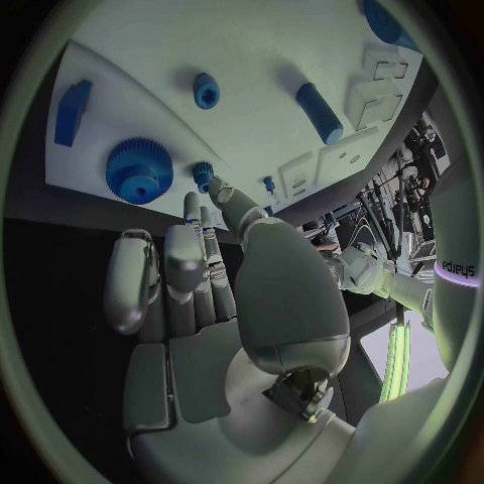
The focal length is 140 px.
Q1. width of the small blue peg?
A1. 2.0 centimetres.

Q2. Tell me which of the blue cylinder and the small blue peg sits nearer to the lens.
[a] the blue cylinder
[b] the small blue peg
A2. a

Q3. From the blue cylinder, how far is the small blue peg?
[a] 6.1 centimetres
[b] 31.2 centimetres
[c] 18.2 centimetres
[d] 10.6 centimetres
A3. d

